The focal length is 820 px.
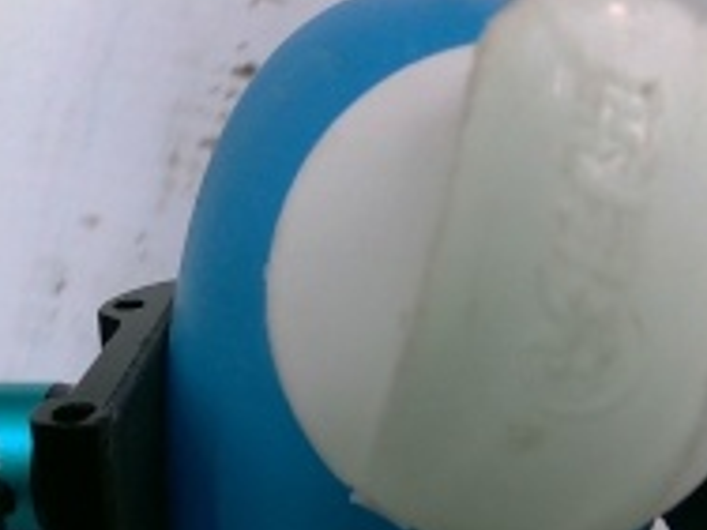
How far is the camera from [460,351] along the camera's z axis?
0.206 ft

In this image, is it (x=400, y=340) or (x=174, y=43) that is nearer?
(x=400, y=340)

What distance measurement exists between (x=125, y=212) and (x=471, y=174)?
31.2 centimetres

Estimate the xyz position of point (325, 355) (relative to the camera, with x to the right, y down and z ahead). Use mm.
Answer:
(-2, 8, 69)

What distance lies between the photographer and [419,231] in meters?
0.066

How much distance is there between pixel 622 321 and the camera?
2.39 inches

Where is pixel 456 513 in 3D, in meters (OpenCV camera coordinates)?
(0.009, 0.021, 0.068)

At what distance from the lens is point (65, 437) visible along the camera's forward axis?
7.4cm

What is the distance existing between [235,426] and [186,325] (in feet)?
0.042

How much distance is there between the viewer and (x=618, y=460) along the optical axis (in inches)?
2.53

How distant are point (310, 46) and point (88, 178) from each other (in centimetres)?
28.9

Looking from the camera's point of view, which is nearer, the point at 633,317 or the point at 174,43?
the point at 633,317

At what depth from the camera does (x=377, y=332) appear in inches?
2.62

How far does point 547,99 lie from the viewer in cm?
5.9

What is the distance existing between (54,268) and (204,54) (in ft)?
0.370

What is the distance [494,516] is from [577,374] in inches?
0.58

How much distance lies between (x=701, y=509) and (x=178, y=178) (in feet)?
0.955

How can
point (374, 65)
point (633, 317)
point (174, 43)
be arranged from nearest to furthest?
1. point (633, 317)
2. point (374, 65)
3. point (174, 43)

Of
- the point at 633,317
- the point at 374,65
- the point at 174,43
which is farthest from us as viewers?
the point at 174,43

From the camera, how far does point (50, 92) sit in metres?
0.356

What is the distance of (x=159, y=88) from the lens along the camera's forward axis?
0.357m

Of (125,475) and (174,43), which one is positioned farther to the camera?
(174,43)

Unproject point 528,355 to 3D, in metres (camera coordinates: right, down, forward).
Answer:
(0.013, 0.007, 0.062)
